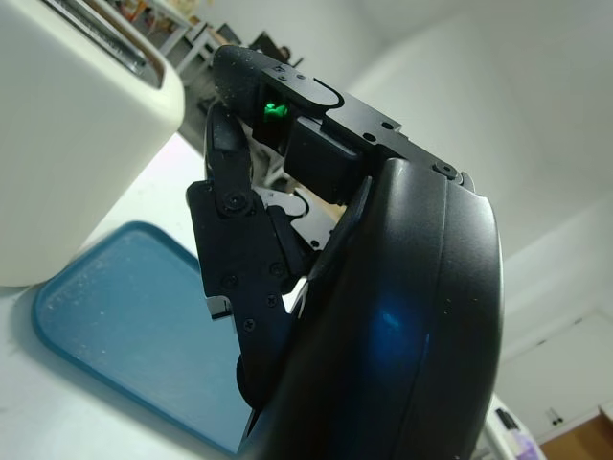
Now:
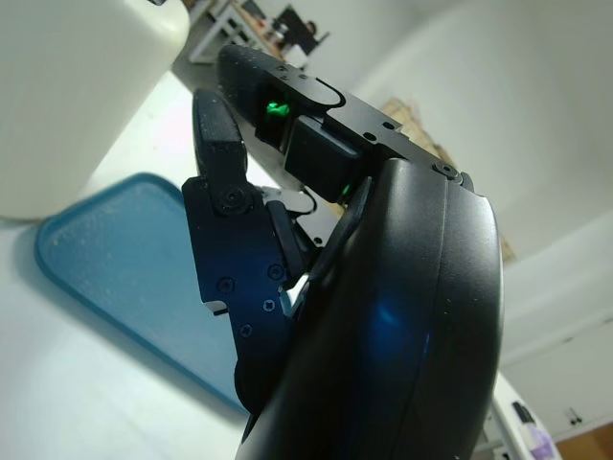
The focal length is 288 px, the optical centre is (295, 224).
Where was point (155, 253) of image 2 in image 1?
[148, 304]
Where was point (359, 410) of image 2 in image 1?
on the gripper
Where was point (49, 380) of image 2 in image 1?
[54, 453]
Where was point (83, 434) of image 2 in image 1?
out of view
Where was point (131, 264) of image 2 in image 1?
[125, 320]
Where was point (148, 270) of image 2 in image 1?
[142, 323]
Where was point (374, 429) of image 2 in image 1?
on the gripper
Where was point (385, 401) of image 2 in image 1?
on the gripper
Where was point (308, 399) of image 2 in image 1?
on the gripper
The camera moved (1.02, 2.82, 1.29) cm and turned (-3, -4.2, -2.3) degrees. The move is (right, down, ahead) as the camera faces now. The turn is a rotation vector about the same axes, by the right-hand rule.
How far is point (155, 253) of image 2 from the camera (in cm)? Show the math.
In image 1: (148, 304)
Lens distortion: small
Corrected for the turn = (148, 304) rotated by (3, 4.2, 2.3) degrees = (173, 280)
Parallax in y = 280 - 253 = 27 px
Pixels from centre = 280 - 224 = 56 px
Depth = (focal length × move down - pixels from centre × move ahead) / parallax = (288 × 2.82 - 56 × 1.29) / 27 = (812.16 - 72.24) / 27 = 739.92 / 27 = 27.4 cm
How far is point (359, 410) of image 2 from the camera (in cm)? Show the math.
In image 1: it moves with the camera, so can't triangulate
Depth by eye ≈ 4.9 cm
